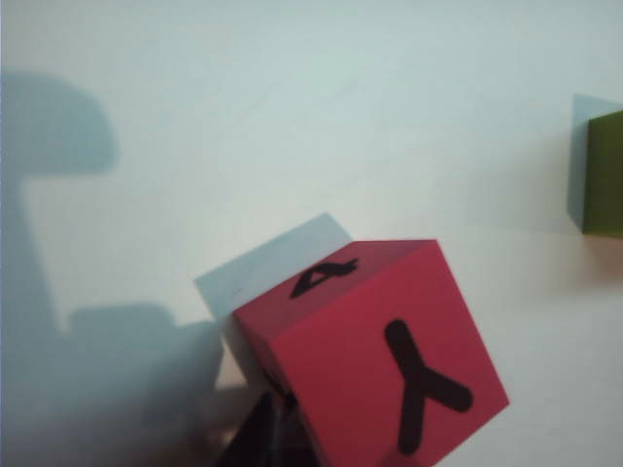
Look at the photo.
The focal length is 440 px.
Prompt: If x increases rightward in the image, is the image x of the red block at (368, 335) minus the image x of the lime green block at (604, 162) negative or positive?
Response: negative

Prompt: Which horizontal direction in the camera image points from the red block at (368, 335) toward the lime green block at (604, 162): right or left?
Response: right

